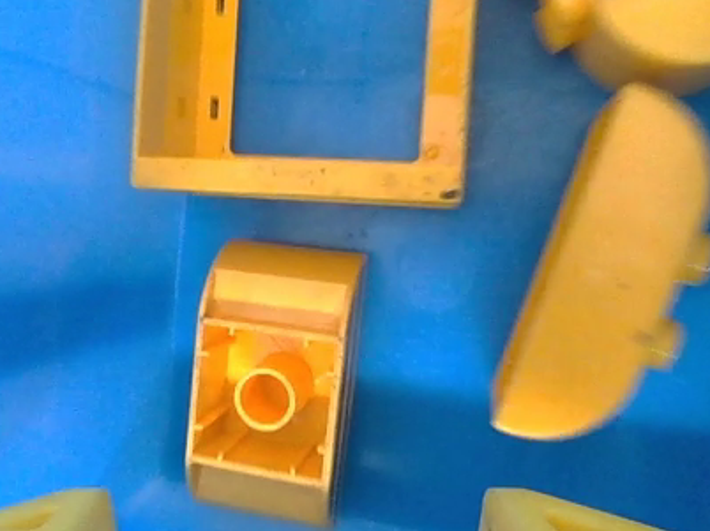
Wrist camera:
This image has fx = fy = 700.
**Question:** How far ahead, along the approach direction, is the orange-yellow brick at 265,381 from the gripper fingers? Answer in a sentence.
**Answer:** The axial distance from the jaws to the orange-yellow brick at 265,381 is 5.6 cm.

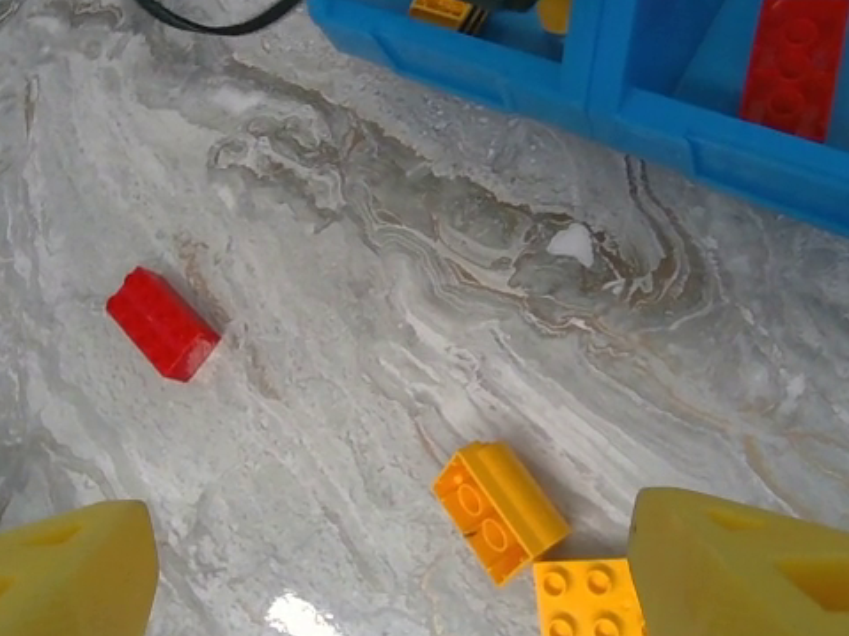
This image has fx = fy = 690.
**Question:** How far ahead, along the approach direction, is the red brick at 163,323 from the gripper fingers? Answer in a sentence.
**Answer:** The axial distance from the jaws to the red brick at 163,323 is 25.1 cm.

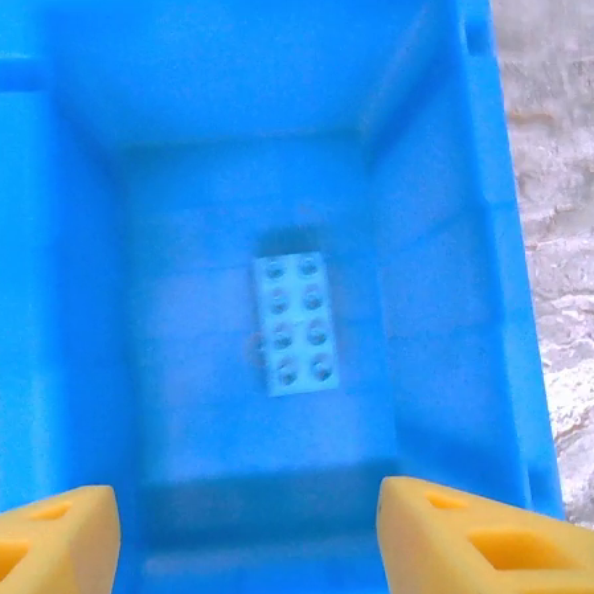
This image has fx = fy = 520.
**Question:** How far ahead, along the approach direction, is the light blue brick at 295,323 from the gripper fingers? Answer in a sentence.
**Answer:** The axial distance from the jaws to the light blue brick at 295,323 is 14.5 cm.

